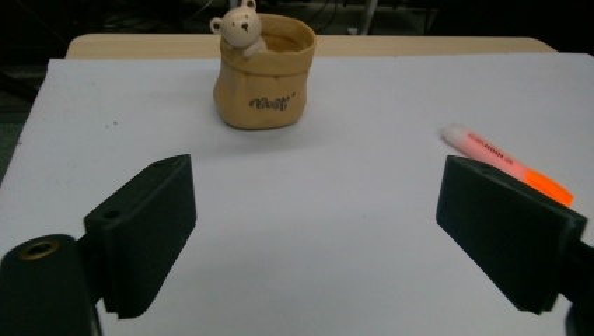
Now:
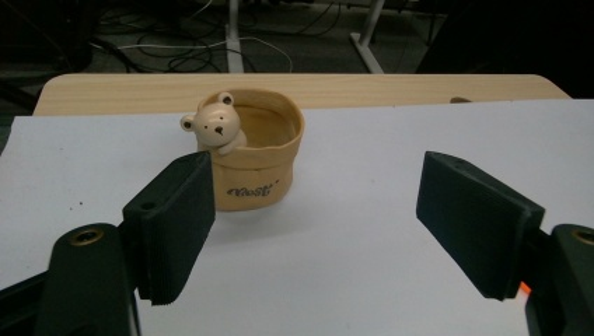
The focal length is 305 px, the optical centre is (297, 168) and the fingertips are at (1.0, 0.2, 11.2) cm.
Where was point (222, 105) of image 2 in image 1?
[247, 7]
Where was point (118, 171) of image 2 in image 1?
[146, 100]
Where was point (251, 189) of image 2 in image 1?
[270, 100]
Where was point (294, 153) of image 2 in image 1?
[309, 63]
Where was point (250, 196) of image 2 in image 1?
[269, 109]
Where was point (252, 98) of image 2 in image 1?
[268, 25]
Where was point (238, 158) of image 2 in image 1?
[260, 63]
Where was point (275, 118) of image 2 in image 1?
[288, 44]
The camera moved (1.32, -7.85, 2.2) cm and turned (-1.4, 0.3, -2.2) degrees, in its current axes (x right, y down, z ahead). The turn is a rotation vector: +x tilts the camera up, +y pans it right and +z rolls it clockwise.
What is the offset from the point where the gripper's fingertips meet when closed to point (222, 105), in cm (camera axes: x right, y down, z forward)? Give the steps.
Match in image 1: (247, 7)
Lens distortion: small
Corrected for the turn = (247, 7) rotated by (1.4, -0.3, 2.2) degrees = (251, -5)
Disparity in y = -5 - 105 = -110 px
Pixels from centre = -5 - 168 = -173 px
Depth = (focal length * move down - pixels from centre * move ahead) / disparity = (305 * (-7.85) - (-173) * 2.2) / (-110) = (-2394.25 - (-380.6)) / (-110) = -2013.65 / (-110) = 18.3 cm
Right of the camera = (x - centre x) * depth / focal length = (222 - 297) * 18.3 / 305 = -4.5 cm
Down from the camera = (y - centre y) * depth / focal length = (105 - 168) * 18.3 / 305 = -3.8 cm
Offset = (right, down, depth) - fingertips = (-4.5, -3.8, 18.3) - (1.0, 0.2, 11.2) = (-5.5, -4.0, 7.1) cm
Between the fingers? no
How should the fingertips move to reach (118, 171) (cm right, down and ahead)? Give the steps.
Match in image 1: (146, 100)
Lens distortion: small
Corrected for the turn = (146, 100) rotated by (1.4, -0.3, 2.2) degrees = (146, 86)
Disparity in y = 86 - 171 = -85 px
Pixels from centre = 86 - 168 = -82 px
Depth = (focal length * move down - pixels from centre * move ahead) / disparity = (305 * (-7.85) - (-82) * 2.2) / (-85) = (-2394.25 - (-180.4)) / (-85) = -2213.85 / (-85) = 26.0 cm
Right of the camera = (x - centre x) * depth / focal length = (118 - 297) * 26.0 / 305 = -15.3 cm
Down from the camera = (y - centre y) * depth / focal length = (171 - 168) * 26.0 / 305 = 0.3 cm
Offset = (right, down, depth) - fingertips = (-15.3, 0.3, 26.0) - (1.0, 0.2, 11.2) = (-16.3, 0.1, 14.8) cm
Between the fingers? no
